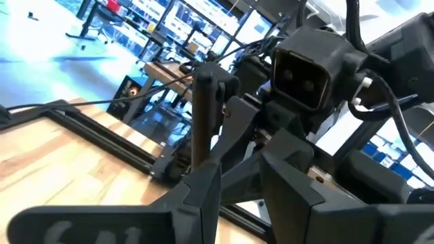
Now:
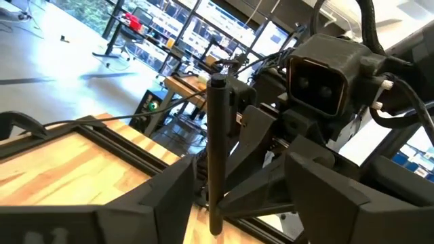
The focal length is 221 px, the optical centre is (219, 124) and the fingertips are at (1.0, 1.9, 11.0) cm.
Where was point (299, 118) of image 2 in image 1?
[281, 110]
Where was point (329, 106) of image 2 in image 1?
[311, 99]
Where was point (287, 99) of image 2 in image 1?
[270, 91]
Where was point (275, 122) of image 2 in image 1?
[258, 113]
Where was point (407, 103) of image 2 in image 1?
[382, 98]
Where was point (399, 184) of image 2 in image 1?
[366, 176]
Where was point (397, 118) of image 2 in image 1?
[371, 112]
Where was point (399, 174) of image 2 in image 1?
[366, 166]
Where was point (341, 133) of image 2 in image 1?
[321, 126]
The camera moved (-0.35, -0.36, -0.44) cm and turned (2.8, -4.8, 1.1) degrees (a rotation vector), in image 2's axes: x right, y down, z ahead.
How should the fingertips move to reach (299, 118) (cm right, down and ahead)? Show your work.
In image 1: (281, 110)
Lens distortion: small
Without the rotation = (281, 110) rotated by (-2.8, 4.8, -1.1) degrees = (301, 119)
Disparity in x = 301 − 299 = 2 px, too small to triangulate
Depth ≈ 17.2 cm
Right of the camera = (x − centre x) × depth ÷ focal length = (299 − 219) × 17.2 ÷ 221 = 6.2 cm
Down from the camera = (y − centre y) × depth ÷ focal length = (118 − 124) × 17.2 ÷ 221 = -0.5 cm
From the fingertips = (right, down, depth) − fingertips = (6.2, -0.5, 17.2) − (1.0, 1.9, 11.0) = (5.2, -2.4, 6.2) cm
Is that point where the fingertips would close? no
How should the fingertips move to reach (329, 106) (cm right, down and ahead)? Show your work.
In image 1: (311, 99)
Lens distortion: small
Without the rotation = (311, 99) rotated by (-2.8, 4.8, -1.1) degrees = (333, 107)
Disparity in x = 333 − 329 = 4 px, too small to triangulate
Depth ≈ 16.0 cm
Right of the camera = (x − centre x) × depth ÷ focal length = (329 − 219) × 16.0 ÷ 221 = 8.0 cm
Down from the camera = (y − centre y) × depth ÷ focal length = (106 − 124) × 16.0 ÷ 221 = -1.3 cm
From the fingertips = (right, down, depth) − fingertips = (8.0, -1.3, 16.0) − (1.0, 1.9, 11.0) = (7.0, -3.2, 5.0) cm
Is that point where the fingertips would close? no
